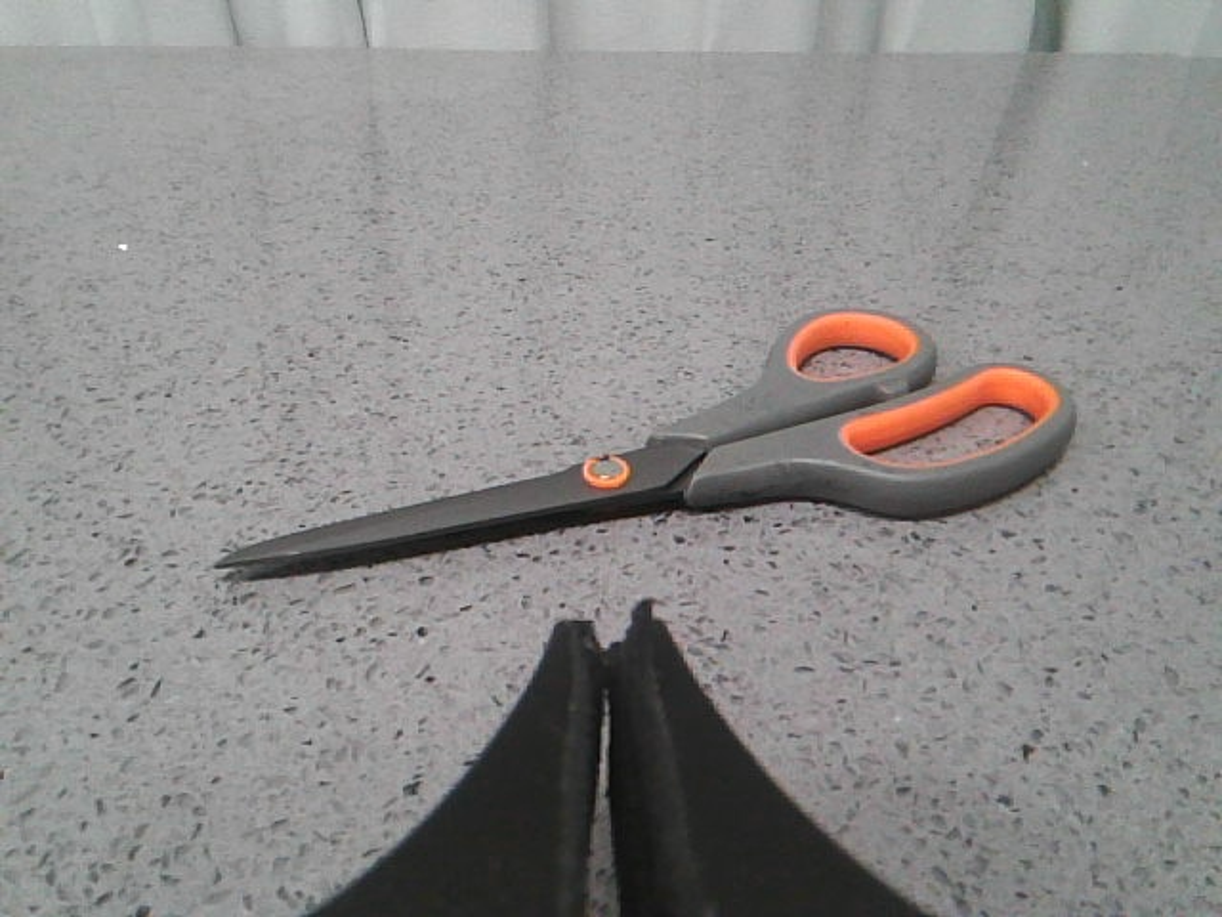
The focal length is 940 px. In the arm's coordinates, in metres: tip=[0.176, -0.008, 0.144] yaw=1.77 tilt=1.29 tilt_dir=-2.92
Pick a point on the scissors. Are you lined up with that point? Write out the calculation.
Scissors: pixel (795, 438)
Going straight down, the gripper lands at: (616, 869)
Gap right in the picture ≈ 0.041 m
Gap up in the picture ≈ 0.099 m
Picture right, in the arm's axes = (cos(yaw), sin(yaw)) = (cos(1.77), sin(1.77)) = (-0.198, 0.980)
Picture up, in the arm's axes = (-sin(yaw), cos(yaw)) = (-0.980, -0.198)
Move = gap right × picture right + gap up × picture up = 0.041 × (-0.198, 0.980) + 0.099 × (-0.980, -0.198) = (-0.105, 0.021) m
Goal = tip + move = (0.176, -0.008) + (-0.105, 0.021) = (0.071, 0.013) m
Distance to move = √((-0.105)² + 0.021²) = 0.107 m
Lined up (within 0.02 m)? 0.107 ≥ 0.02, so no
